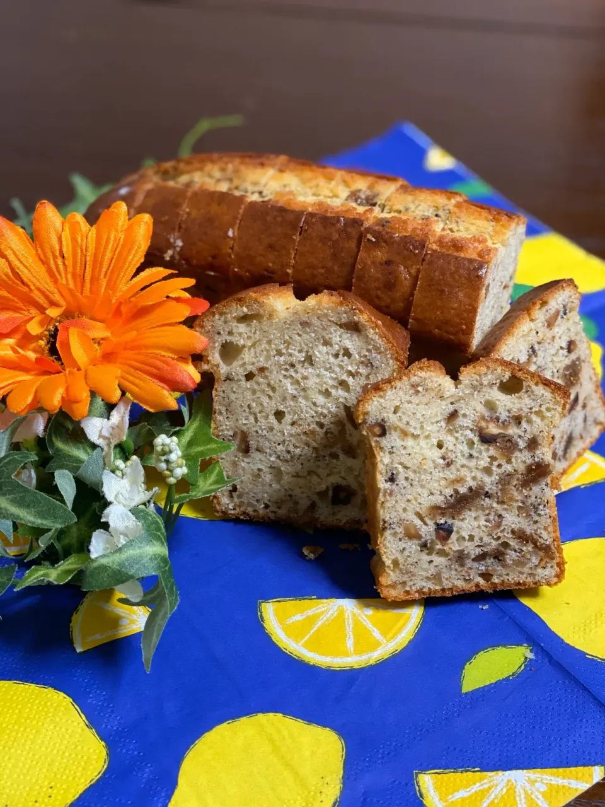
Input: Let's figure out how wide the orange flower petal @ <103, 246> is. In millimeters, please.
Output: 9 mm
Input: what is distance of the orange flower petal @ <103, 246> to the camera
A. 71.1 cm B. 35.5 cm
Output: B
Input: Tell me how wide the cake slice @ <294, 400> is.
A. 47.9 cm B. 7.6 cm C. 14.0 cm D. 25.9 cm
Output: B
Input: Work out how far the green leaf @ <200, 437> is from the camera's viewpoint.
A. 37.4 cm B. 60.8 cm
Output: A
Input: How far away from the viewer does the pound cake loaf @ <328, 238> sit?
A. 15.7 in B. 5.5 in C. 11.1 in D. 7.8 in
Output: A
